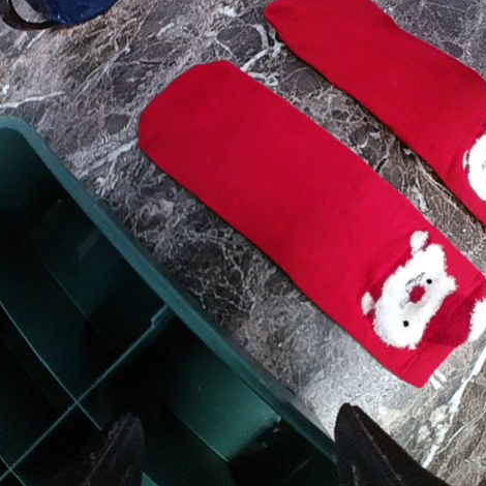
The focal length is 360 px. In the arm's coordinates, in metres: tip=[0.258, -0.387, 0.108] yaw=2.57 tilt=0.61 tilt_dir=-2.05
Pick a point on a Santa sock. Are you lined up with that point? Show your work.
Santa sock: pixel (351, 241)
Going straight down, the gripper lands at: (248, 368)
Offset right in the picture ≈ 0.057 m
Offset up in the picture ≈ 0.066 m
Picture right, in the arm's axes = (cos(yaw), sin(yaw)) = (cos(2.57), sin(2.57)) = (-0.841, 0.541)
Picture up, in the arm's axes = (-sin(yaw), cos(yaw)) = (-0.541, -0.841)
Move = offset right × picture right + offset up × picture up = 0.057 × (-0.841, 0.541) + 0.066 × (-0.541, -0.841) = (-0.084, -0.025) m
Target = tip + move = (0.258, -0.387) + (-0.084, -0.025) = (0.174, -0.412) m
Distance to move = √((-0.084)² + (-0.025)²) = 0.088 m
Lined up (within 0.02 m)? 0.088 ≥ 0.02, so no
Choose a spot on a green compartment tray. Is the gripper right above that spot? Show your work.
Green compartment tray: pixel (50, 329)
Going straight down, the gripper lands at: (248, 368)
Offset right in the picture ≈ -0.091 m
Offset up in the picture ≈ 0.022 m
Picture right, in the arm's axes = (cos(yaw), sin(yaw)) = (cos(2.57), sin(2.57)) = (-0.841, 0.541)
Picture up, in the arm's axes = (-sin(yaw), cos(yaw)) = (-0.541, -0.841)
Move = offset right × picture right + offset up × picture up = -0.091 × (-0.841, 0.541) + 0.022 × (-0.541, -0.841) = (0.065, -0.068) m
Target = tip + move = (0.258, -0.387) + (0.065, -0.068) = (0.323, -0.455) m
Distance to move = √(0.065² + (-0.068)²) = 0.094 m
Lined up (within 0.02 m)? 0.094 ≥ 0.02, so no
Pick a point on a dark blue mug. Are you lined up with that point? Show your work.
Dark blue mug: pixel (61, 6)
Going straight down, the gripper lands at: (248, 368)
Offset right in the picture ≈ -0.128 m
Offset up in the picture ≈ 0.243 m
Picture right, in the arm's axes = (cos(yaw), sin(yaw)) = (cos(2.57), sin(2.57)) = (-0.841, 0.541)
Picture up, in the arm's axes = (-sin(yaw), cos(yaw)) = (-0.541, -0.841)
Move = offset right × picture right + offset up × picture up = -0.128 × (-0.841, 0.541) + 0.243 × (-0.541, -0.841) = (-0.024, -0.274) m
Target = tip + move = (0.258, -0.387) + (-0.024, -0.274) = (0.234, -0.661) m
Distance to move = √((-0.024)² + (-0.274)²) = 0.275 m
Lined up (within 0.02 m)? 0.275 ≥ 0.02, so no
